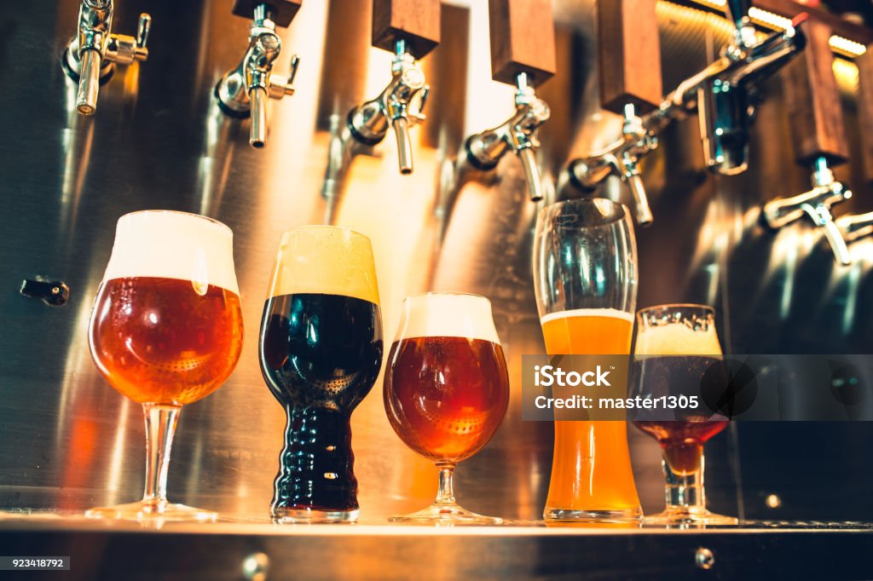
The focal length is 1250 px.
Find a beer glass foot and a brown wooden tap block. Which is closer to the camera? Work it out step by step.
Beer glass foot: pixel (151, 511), depth: about 65.0 cm
Brown wooden tap block: pixel (814, 100), depth: about 107.9 cm
Compare the depths: 65.0 < 107.9
Answer: beer glass foot
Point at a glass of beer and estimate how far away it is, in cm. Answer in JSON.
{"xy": [588, 329], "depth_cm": 83.4}
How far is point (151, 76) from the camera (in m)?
0.866
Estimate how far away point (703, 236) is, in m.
1.058
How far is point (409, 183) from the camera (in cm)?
93.9
